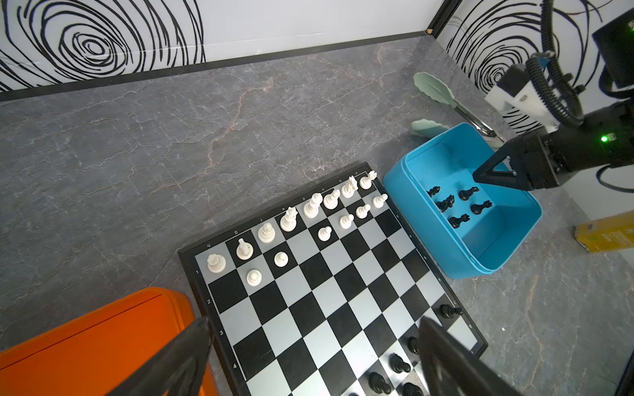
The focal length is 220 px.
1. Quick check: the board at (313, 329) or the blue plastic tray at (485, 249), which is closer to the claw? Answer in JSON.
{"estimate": "board"}
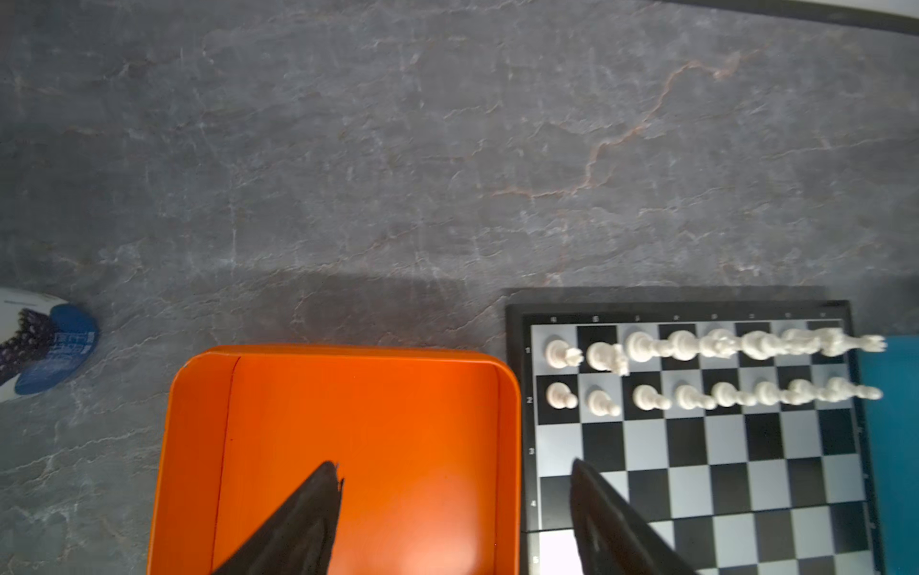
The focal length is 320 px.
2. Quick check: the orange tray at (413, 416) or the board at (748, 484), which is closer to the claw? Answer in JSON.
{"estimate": "orange tray"}
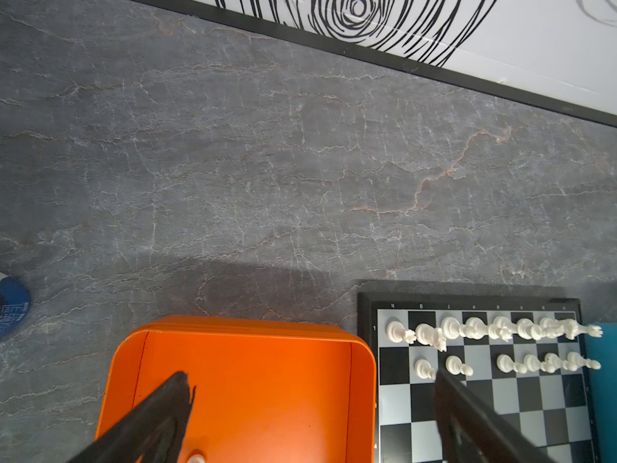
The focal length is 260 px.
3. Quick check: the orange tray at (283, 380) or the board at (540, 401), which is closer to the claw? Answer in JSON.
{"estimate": "orange tray"}
